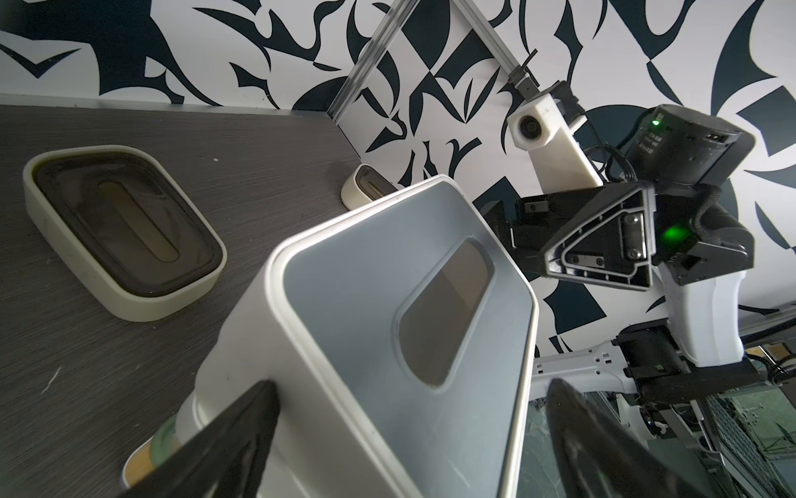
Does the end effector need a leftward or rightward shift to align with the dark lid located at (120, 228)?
left
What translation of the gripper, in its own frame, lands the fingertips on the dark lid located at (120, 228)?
left: 32.3 cm; down: 4.4 cm; forward: 22.4 cm
